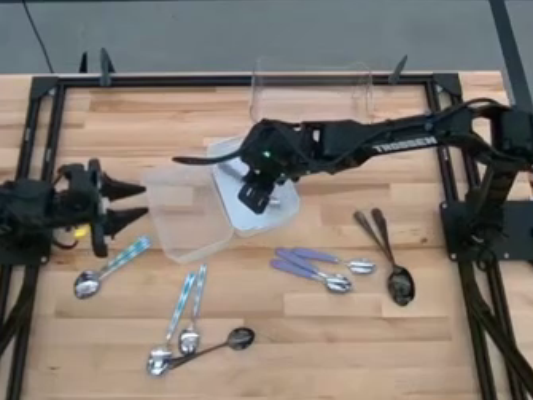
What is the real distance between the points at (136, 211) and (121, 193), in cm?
6.2
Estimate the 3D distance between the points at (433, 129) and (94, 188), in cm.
56.5
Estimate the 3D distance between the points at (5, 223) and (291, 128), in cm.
52.5
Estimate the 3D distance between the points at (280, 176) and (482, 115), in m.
0.34
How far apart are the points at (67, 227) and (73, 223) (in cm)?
1.5
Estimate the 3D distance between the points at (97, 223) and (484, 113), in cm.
61.7
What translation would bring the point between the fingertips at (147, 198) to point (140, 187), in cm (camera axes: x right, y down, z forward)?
-1.3, -1.9, 0.8
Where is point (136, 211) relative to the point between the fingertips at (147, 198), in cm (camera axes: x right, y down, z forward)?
-1.4, 2.0, -2.9
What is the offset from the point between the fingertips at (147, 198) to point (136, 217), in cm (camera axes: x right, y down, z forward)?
-1.6, 3.1, -2.1
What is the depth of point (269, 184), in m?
0.93
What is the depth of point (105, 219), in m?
0.85
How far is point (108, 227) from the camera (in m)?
0.84
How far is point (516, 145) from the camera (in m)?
0.68
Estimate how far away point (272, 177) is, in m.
0.92
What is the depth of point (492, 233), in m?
0.92
